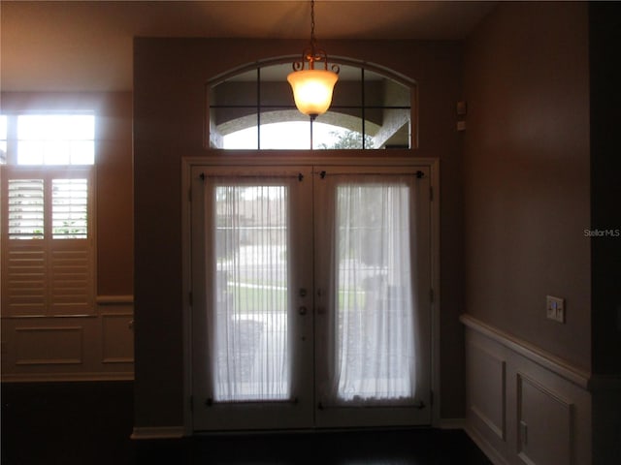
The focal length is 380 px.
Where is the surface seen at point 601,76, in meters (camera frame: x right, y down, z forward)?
(1.32, -0.71, 1.72)

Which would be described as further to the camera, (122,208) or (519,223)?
(122,208)

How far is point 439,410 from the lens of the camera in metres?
2.93

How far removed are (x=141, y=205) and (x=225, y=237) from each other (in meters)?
0.68

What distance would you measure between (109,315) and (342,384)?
2.58m

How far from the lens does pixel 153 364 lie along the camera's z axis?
2848mm

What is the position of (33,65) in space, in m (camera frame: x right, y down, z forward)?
(-2.42, -1.46, 3.30)

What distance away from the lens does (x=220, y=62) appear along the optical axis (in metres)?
2.91

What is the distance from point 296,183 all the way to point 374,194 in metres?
0.60

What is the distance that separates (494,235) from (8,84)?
465cm

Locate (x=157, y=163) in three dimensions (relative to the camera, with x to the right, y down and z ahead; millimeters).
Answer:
(-1154, -524, 2855)

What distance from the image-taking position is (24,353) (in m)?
3.93

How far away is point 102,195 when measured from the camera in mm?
3930

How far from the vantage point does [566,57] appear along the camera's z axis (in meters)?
1.86

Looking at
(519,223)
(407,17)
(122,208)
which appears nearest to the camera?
(519,223)

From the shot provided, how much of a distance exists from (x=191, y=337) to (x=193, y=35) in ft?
7.50

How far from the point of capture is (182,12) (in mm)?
2551

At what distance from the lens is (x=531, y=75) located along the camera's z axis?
6.98 feet

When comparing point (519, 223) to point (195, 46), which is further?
point (195, 46)

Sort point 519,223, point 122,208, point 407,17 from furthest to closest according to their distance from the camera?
point 122,208, point 407,17, point 519,223

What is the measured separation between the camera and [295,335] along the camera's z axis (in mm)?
2875

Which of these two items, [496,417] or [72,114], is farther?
[72,114]

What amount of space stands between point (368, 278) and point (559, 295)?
1.27m
